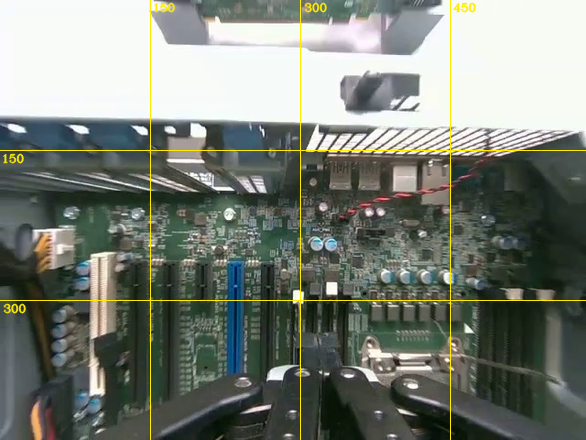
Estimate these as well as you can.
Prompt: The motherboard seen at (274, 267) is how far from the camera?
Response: 22.5 cm

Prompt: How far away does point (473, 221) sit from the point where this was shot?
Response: 24.0 cm

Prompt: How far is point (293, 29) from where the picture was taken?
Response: 24.5 cm

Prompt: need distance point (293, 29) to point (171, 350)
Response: 22.7 cm

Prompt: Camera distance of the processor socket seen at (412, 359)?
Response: 23.3 cm

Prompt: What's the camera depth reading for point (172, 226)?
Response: 23.2 cm

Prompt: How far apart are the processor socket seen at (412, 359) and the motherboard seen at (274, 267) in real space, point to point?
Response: 10.9 cm

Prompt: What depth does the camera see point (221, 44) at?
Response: 24.3 cm

